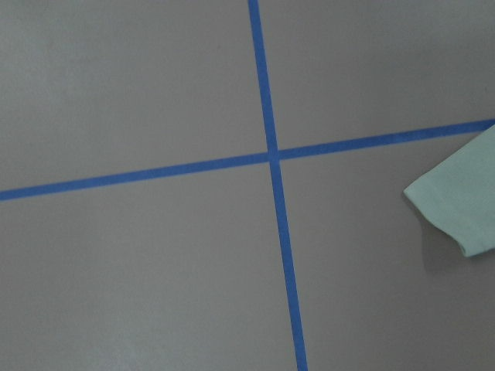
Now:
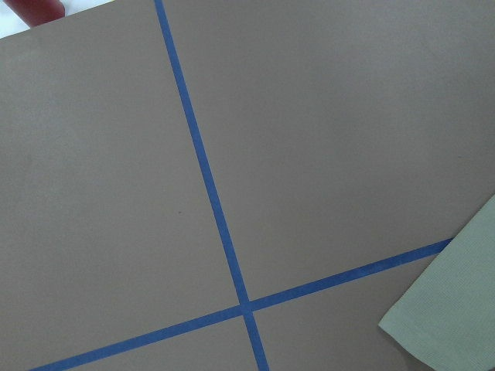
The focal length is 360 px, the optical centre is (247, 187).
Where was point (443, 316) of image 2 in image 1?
[471, 192]
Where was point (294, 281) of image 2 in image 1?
[327, 137]
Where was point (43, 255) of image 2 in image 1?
[72, 74]
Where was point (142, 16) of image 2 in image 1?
out of view
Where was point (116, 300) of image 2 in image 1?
[143, 129]
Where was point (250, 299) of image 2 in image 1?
[279, 148]
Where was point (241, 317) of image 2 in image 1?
[267, 163]
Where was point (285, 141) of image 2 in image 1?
out of view
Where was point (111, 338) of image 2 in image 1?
[136, 165]
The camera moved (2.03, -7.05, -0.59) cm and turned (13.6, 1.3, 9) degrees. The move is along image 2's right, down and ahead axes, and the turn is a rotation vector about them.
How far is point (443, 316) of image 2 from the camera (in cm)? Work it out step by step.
In image 1: (471, 192)
Lens distortion: small
Without the rotation = (471, 192) rotated by (-13.6, -1.3, -9) degrees = (469, 243)
Parallax in y = 243 − 316 = -73 px
Pixels from centre = 243 − 187 = 56 px
Depth = (focal length × move down − pixels from centre × move ahead) / parallax = (360 × (-7.05) − 56 × (-0.59)) / (-73) = (-2538 − (-33.04)) / (-73) = -2504.96 / (-73) = 34.3 cm
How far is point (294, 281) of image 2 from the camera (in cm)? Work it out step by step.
In image 1: (327, 137)
Lens distortion: small
Without the rotation = (327, 137) rotated by (-13.6, -1.3, -9) degrees = (316, 211)
Parallax in y = 211 − 281 = -70 px
Pixels from centre = 211 − 187 = 24 px
Depth = (focal length × move down − pixels from centre × move ahead) / parallax = (360 × (-7.05) − 24 × (-0.59)) / (-70) = (-2538 − (-14.16)) / (-70) = -2523.84 / (-70) = 36.1 cm
